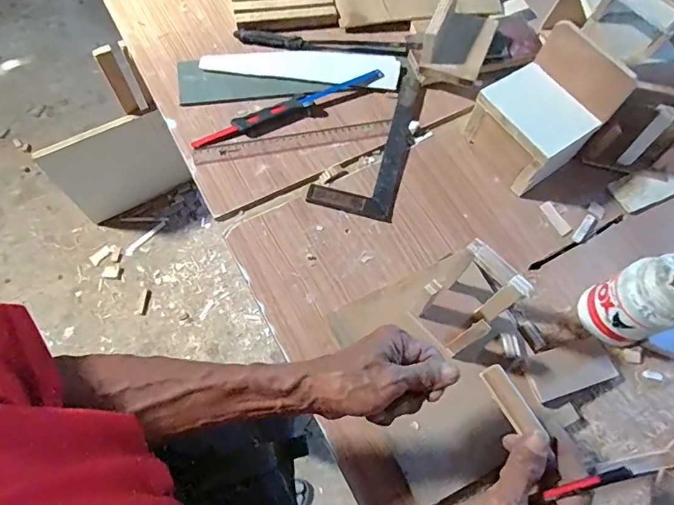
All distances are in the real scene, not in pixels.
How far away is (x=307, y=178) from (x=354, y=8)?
328mm

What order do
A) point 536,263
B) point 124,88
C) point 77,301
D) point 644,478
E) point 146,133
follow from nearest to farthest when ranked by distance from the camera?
point 644,478
point 536,263
point 124,88
point 77,301
point 146,133

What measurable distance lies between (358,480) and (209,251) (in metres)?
1.01

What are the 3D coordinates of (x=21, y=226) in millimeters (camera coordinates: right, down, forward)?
(-998, -81, 1437)

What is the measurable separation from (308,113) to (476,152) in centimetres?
26.0

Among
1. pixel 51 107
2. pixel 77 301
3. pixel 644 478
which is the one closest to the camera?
pixel 644 478

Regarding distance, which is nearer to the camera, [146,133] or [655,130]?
[655,130]

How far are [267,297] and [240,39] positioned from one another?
0.43m

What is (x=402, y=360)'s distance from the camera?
0.38m

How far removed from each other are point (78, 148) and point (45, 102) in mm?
348

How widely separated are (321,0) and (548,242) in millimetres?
531

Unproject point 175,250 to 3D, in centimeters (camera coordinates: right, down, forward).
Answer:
(-49.6, -0.5, 140.4)

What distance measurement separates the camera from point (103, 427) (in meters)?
0.29

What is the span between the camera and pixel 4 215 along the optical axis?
1453mm

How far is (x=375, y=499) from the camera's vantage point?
1.664 ft

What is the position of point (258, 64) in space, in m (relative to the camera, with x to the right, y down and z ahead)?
(-0.125, -0.299, 0.733)

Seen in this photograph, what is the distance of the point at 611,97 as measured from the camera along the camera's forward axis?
1.992 ft

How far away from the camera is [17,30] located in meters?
1.73

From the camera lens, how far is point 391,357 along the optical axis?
37.0 centimetres

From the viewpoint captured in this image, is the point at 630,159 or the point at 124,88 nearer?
the point at 630,159

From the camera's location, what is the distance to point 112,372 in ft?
1.16

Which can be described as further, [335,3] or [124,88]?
[124,88]

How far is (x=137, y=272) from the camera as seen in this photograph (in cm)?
138.1
